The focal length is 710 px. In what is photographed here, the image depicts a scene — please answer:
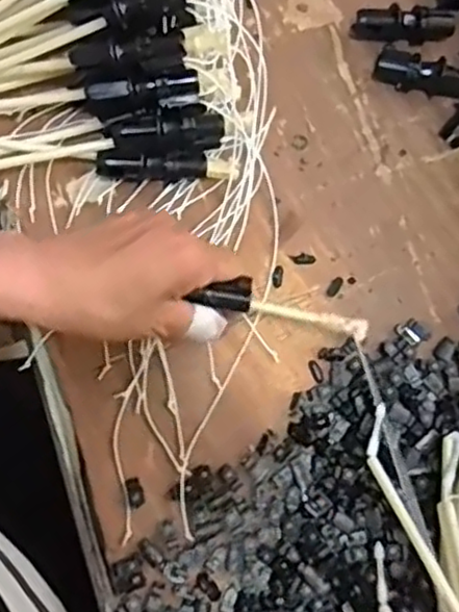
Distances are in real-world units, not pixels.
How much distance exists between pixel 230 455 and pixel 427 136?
0.241 meters

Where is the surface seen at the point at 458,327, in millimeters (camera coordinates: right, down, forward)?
(141, 12, 446)

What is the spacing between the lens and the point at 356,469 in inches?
16.42

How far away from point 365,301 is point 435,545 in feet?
0.463

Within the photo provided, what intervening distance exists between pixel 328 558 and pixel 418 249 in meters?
0.192

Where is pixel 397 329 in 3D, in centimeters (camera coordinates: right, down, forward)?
(10.2, 1.3, 44.0)

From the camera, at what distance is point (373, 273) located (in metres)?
0.447

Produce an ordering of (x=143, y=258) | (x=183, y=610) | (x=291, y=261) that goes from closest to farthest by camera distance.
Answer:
(x=143, y=258), (x=183, y=610), (x=291, y=261)

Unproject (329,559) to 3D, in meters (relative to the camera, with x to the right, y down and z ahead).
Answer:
(0.054, 0.137, 0.408)

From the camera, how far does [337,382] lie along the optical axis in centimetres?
42.9

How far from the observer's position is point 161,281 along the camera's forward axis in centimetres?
34.8

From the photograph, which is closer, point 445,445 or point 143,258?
point 143,258

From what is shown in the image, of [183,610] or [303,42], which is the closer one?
[183,610]

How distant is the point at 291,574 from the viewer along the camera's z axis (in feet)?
1.333

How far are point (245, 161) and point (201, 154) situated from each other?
2.7 cm

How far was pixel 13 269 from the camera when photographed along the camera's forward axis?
325 mm

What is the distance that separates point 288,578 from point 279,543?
0.058ft

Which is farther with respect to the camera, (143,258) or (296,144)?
(296,144)

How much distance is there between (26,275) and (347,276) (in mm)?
204

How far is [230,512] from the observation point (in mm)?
413

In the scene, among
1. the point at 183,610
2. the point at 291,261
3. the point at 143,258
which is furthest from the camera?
the point at 291,261

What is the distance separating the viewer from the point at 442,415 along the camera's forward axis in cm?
42.9

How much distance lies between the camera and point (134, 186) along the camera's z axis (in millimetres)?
441
